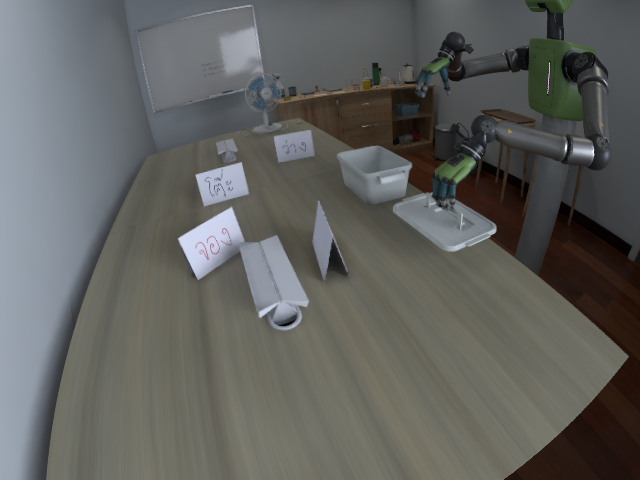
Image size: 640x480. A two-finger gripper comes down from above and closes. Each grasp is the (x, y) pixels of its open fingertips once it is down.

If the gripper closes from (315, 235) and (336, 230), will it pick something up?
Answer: Yes

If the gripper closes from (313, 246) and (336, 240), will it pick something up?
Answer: No

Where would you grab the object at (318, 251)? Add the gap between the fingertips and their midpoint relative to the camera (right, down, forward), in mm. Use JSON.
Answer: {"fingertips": [[311, 227], [334, 223]], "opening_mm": 57, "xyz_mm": [8, -36, 799]}

